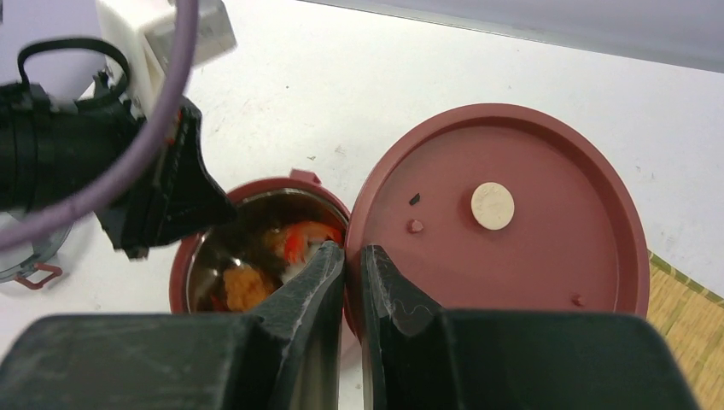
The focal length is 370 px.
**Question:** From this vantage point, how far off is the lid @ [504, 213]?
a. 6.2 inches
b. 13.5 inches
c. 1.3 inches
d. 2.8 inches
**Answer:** a.

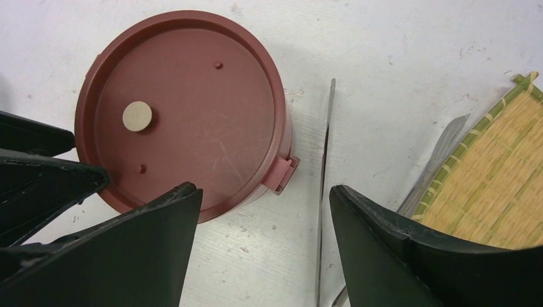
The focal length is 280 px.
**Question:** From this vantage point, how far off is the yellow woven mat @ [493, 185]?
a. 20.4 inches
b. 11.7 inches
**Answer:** b.

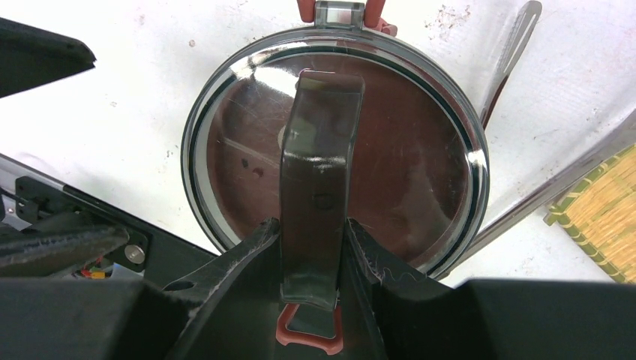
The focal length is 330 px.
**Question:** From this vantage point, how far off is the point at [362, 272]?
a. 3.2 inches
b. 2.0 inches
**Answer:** a.

